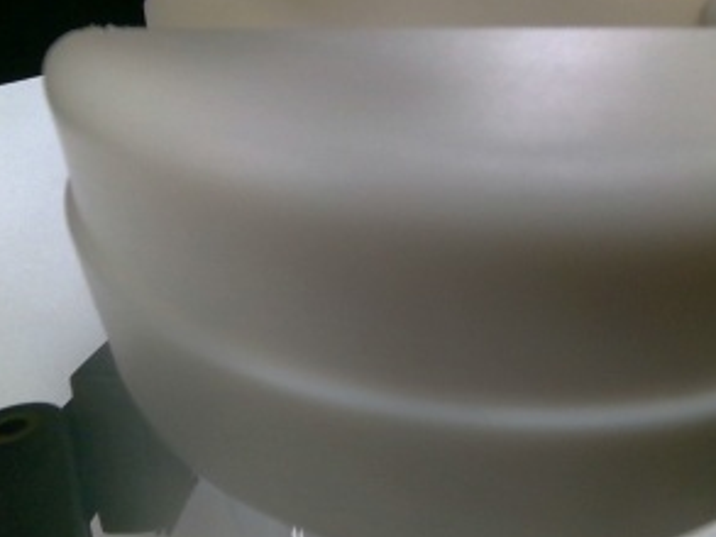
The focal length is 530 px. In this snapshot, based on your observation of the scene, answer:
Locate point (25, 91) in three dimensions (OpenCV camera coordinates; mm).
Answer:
(-227, -122, 369)

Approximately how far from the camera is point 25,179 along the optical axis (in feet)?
0.878

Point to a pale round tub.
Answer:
[470,296]

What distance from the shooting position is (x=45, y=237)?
0.743ft

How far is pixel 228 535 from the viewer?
0.417 ft

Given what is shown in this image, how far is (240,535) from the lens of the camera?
12.8cm

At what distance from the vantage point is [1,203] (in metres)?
0.249

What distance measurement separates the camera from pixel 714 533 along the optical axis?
0.415 ft

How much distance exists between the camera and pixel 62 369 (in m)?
0.169

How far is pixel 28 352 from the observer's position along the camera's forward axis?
0.573 ft
